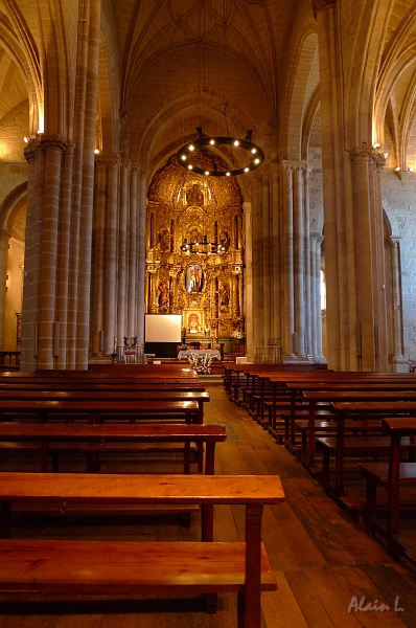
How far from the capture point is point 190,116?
20.2m

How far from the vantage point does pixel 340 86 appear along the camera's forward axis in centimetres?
1071

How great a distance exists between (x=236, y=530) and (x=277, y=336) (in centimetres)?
1427

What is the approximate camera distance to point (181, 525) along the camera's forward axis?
296 cm

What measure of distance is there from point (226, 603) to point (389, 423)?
4.60 ft

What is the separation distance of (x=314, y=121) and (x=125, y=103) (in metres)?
7.84

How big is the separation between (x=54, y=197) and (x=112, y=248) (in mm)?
6646

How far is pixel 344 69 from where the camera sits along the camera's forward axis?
1064 cm

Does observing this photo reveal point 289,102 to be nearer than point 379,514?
No

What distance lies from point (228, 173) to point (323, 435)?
36.8 feet

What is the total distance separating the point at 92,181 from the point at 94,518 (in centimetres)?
856

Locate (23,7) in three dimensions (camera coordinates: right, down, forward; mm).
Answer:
(-4178, -6924, 9688)

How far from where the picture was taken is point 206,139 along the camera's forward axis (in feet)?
36.7

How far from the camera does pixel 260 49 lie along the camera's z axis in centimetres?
1714

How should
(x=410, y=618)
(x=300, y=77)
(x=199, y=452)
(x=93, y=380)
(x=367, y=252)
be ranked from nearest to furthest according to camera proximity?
(x=410, y=618) < (x=199, y=452) < (x=93, y=380) < (x=367, y=252) < (x=300, y=77)

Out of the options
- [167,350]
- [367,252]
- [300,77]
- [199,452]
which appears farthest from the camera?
[167,350]

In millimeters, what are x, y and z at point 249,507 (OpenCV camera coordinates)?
(138, 642, 1425)

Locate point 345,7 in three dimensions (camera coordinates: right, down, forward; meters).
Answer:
(3.38, -7.52, 10.52)

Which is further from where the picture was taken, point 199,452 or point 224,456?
point 224,456

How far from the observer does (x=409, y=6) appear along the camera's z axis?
11734 mm

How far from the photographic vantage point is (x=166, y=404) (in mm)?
3471

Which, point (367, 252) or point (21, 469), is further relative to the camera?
point (367, 252)

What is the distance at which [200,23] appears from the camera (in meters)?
17.0
